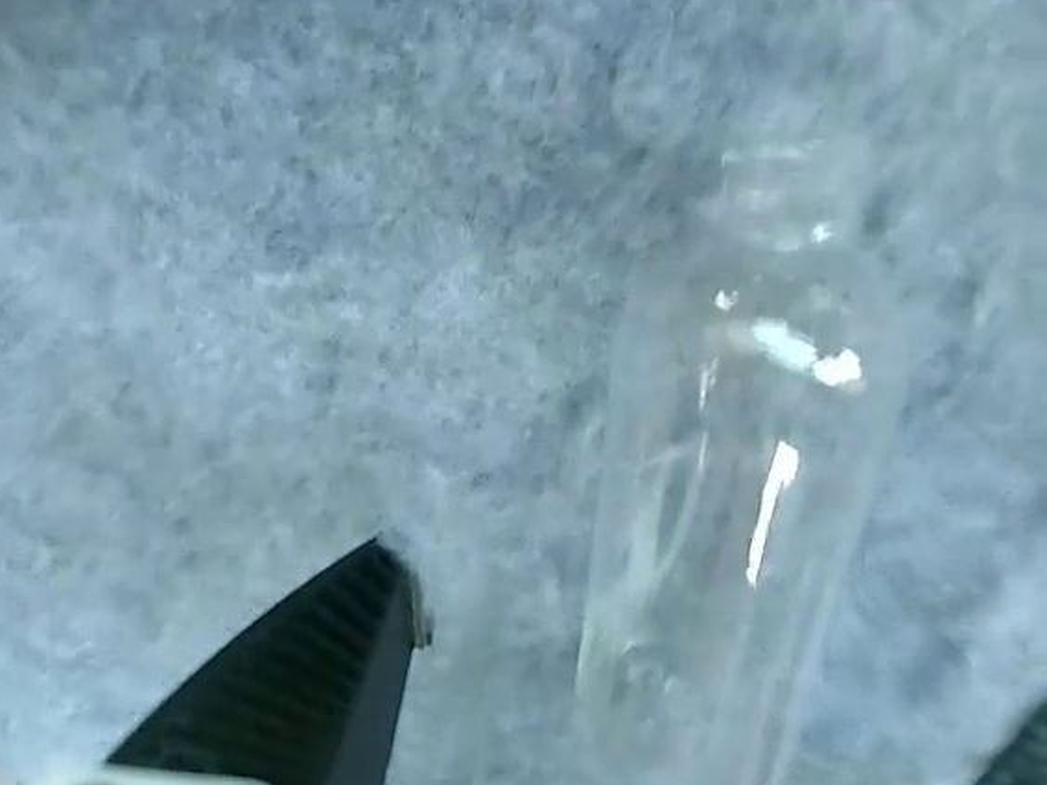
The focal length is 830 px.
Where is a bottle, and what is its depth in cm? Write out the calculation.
Pixel: (760, 369)
Edge pixels: (605, 456), (872, 490)
Span in pixels = √((872 − 605)² + (490 − 456)²) = 269 px
Real span ≈ 5.0 cm
Distance from the camera = focal length × real span / span in pixels = 830 × 5.0 / 269 = 15.4 cm
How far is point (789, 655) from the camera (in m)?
0.176
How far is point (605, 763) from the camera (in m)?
0.198
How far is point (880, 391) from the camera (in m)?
0.146
